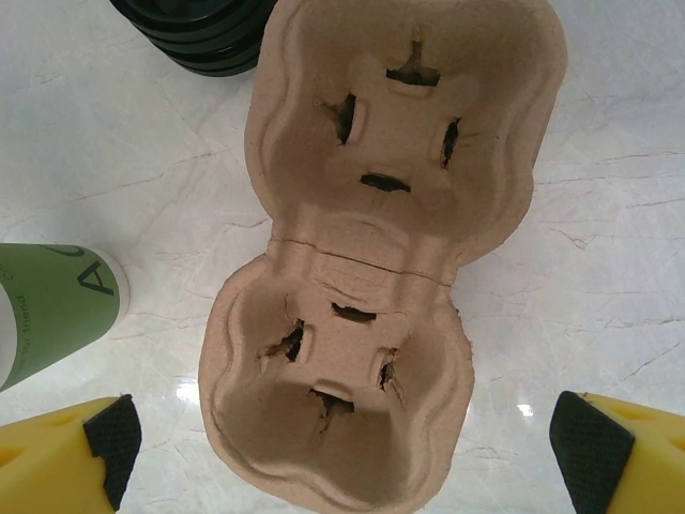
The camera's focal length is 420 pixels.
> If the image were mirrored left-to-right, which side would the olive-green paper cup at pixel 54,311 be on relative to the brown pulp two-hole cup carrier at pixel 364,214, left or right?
right
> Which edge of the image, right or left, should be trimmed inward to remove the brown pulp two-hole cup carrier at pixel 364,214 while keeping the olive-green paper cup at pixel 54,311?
right
